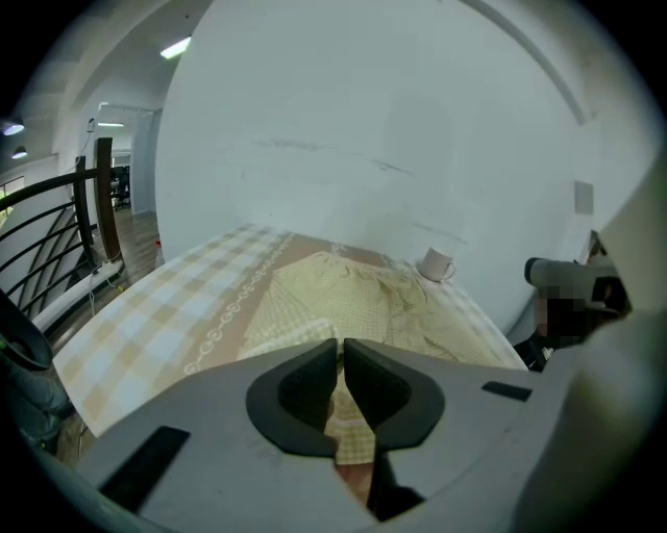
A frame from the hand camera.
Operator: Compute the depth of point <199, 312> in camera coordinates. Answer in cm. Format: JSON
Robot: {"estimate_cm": 17.3}
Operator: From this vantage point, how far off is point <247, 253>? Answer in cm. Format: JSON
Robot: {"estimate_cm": 33.8}
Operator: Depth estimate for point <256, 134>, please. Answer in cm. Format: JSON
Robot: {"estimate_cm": 38.3}
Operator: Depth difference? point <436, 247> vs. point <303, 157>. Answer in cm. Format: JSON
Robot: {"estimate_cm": 10.7}
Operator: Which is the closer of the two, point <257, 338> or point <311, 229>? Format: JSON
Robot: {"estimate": "point <257, 338>"}
